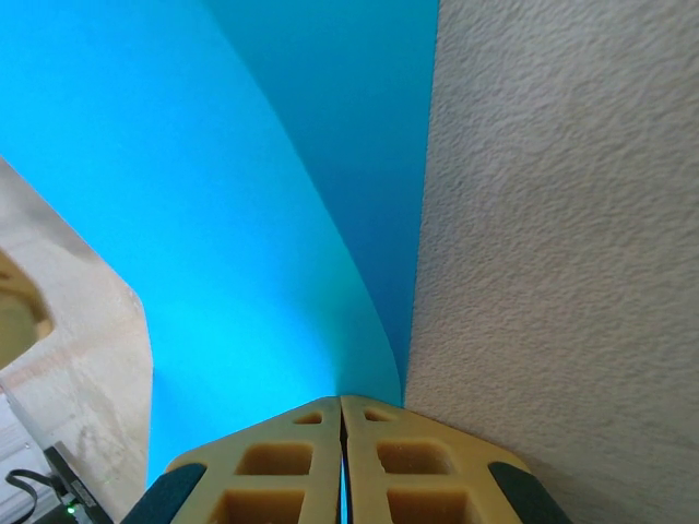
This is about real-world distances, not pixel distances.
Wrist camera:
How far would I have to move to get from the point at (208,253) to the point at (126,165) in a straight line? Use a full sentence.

The straight-line distance between the point at (208,253) and the point at (126,165) is 1.3 in.

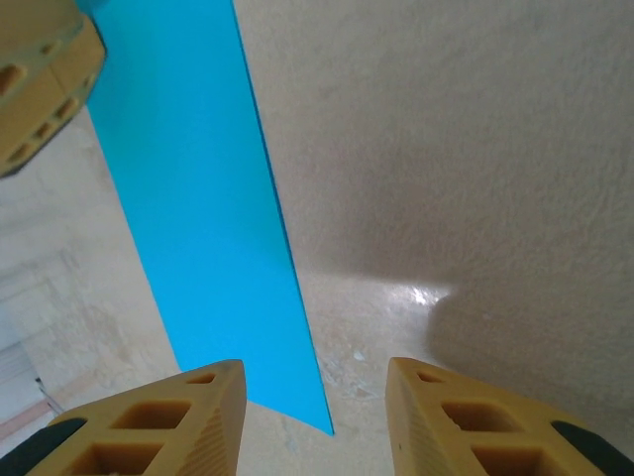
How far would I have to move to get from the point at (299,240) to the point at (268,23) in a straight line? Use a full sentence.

The straight-line distance between the point at (299,240) and the point at (268,23) is 2.2 in.

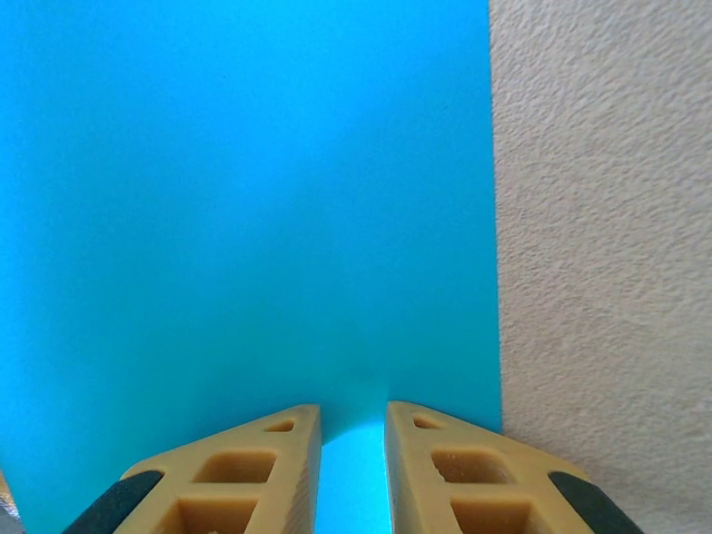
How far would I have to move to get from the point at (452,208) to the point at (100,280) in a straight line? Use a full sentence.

The straight-line distance between the point at (452,208) and the point at (100,280) is 3.0 in.

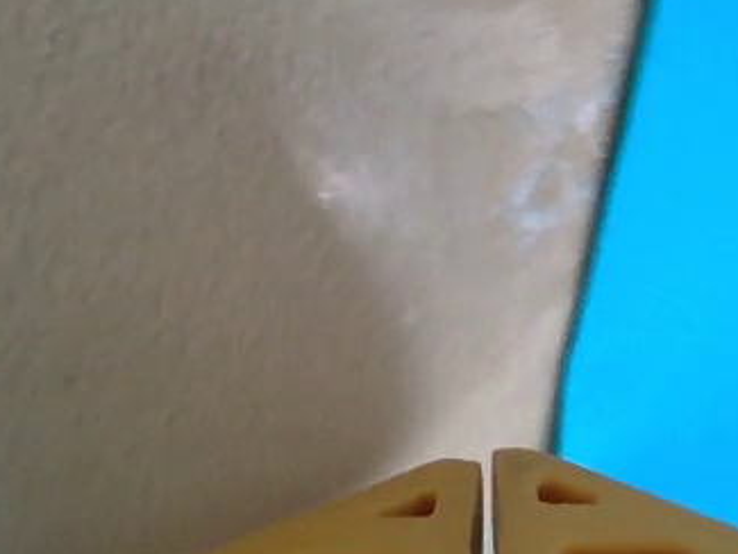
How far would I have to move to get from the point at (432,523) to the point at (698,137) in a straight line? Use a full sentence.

The straight-line distance between the point at (432,523) and the point at (698,137) is 2.2 in.

